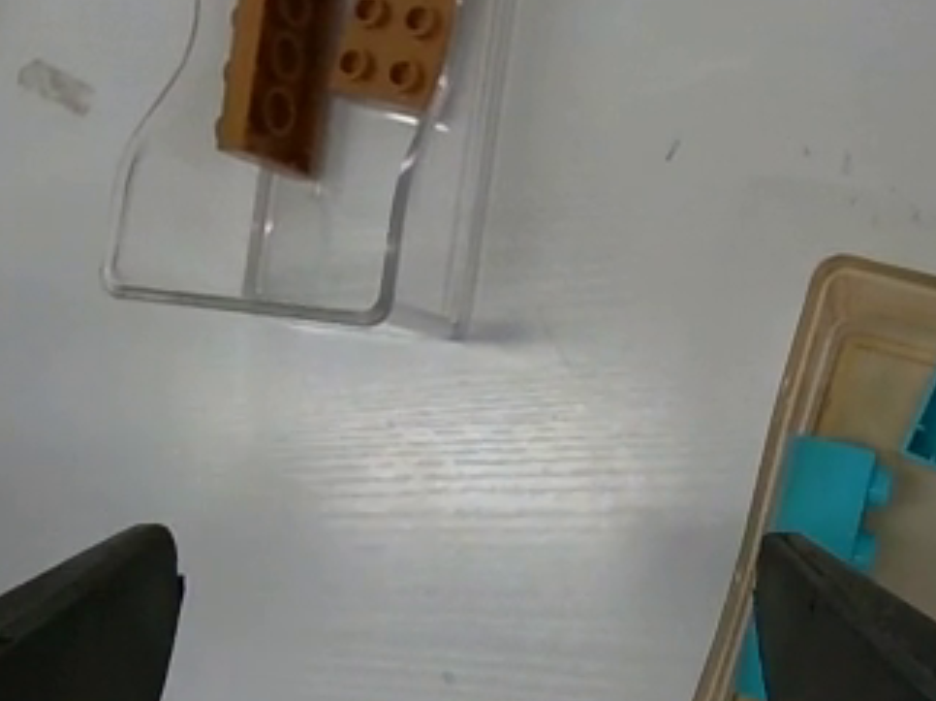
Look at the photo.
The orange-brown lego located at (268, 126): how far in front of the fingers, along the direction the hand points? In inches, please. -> Ignoring sideways offset, the orange-brown lego located at (268, 126) is ahead of the fingertips along the gripper's axis by 7.4 in.
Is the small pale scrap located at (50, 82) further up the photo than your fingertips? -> Yes.
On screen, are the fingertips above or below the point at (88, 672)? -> The fingertips appear above the point at (88, 672) in the picture.
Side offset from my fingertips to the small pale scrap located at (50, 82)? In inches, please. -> With respect to the gripper tips, the lateral displacement of the small pale scrap located at (50, 82) is 5.7 in left.
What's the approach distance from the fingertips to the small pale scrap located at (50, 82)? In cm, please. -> Along where the gripper points, the separation between its tips and the small pale scrap located at (50, 82) is 23.9 cm.
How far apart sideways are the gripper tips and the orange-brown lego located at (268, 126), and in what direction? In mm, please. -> To be in line with the orange-brown lego located at (268, 126), the fingertips should slide 63 mm left.
